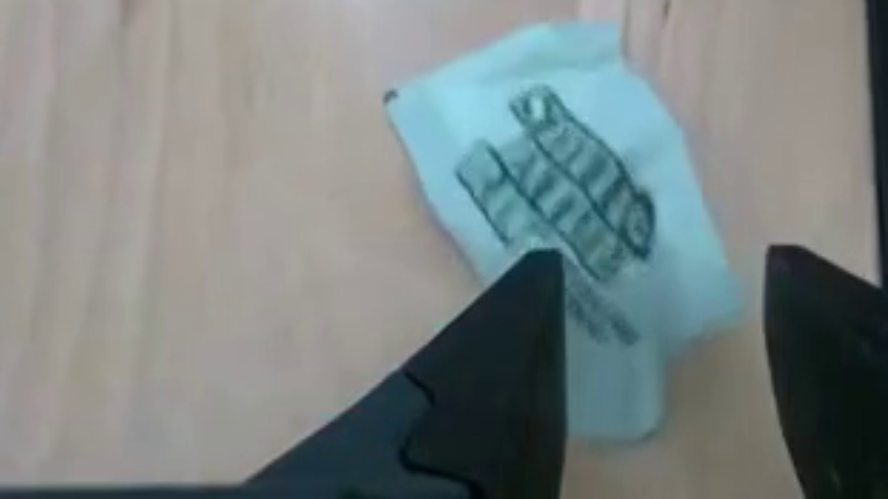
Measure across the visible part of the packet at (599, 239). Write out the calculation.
Actual size ≈ 4.8 cm
Opposite edges: (478, 48), (673, 354)
Apparent size = sqrt((673 - 478)^2 + (354 - 48)^2) = 363 px
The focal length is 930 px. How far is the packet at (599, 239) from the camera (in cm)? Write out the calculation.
Depth = focal length * actual size / apparent size = 930 * 4.8 / 363 = 12.3 cm
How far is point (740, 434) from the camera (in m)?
0.112
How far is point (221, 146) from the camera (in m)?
0.127
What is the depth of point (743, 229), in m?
0.124
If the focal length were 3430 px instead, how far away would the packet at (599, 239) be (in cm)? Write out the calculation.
Depth = focal length * actual size / apparent size = 3430 * 4.8 / 363 = 45.4 cm
